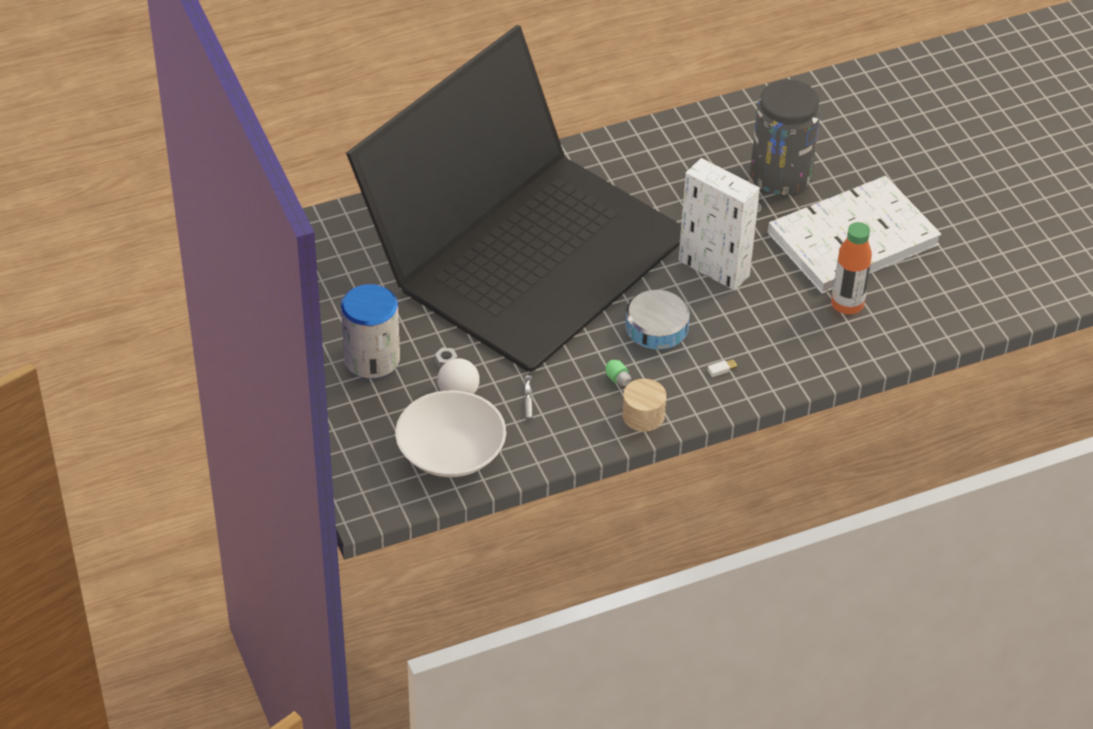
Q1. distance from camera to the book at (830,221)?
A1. 3.42 meters

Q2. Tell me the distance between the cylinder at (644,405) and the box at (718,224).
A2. 0.30 meters

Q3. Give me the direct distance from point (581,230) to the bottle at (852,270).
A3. 0.39 meters

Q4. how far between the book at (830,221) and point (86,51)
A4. 2.18 meters

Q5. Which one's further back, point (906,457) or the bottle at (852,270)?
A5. point (906,457)

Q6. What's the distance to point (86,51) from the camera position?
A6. 5.07 meters

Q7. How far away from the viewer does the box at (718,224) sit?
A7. 3.29 meters

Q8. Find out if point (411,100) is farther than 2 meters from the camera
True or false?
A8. true

